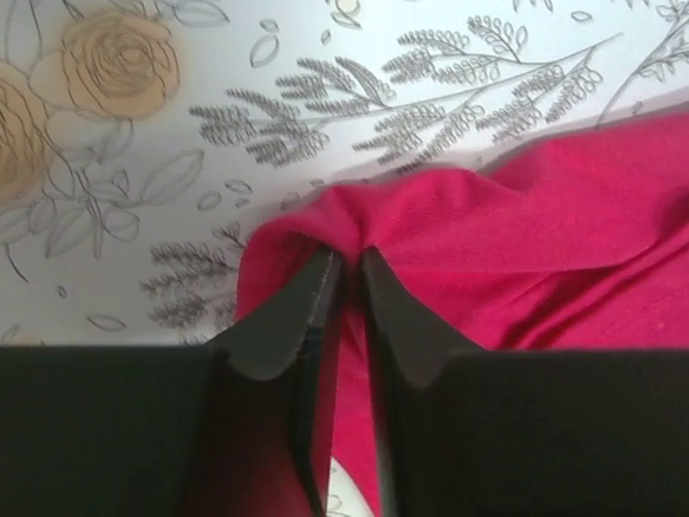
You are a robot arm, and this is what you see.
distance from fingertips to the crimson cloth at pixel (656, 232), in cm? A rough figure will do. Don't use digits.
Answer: Nine centimetres.
